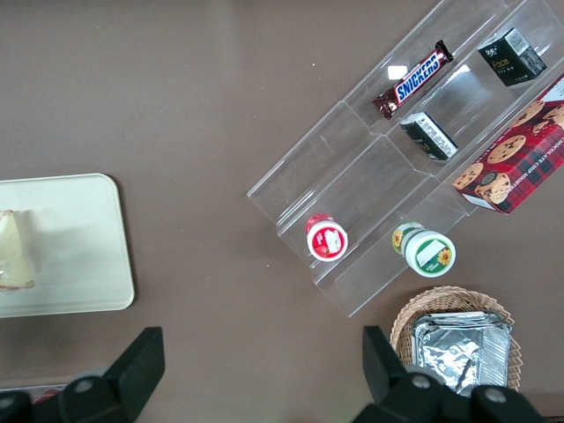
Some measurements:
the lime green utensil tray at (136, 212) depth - not in the image
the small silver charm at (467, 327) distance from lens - not visible
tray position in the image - (79, 256)
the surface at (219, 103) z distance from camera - 59.3 centimeters
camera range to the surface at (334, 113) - 58.8 centimeters
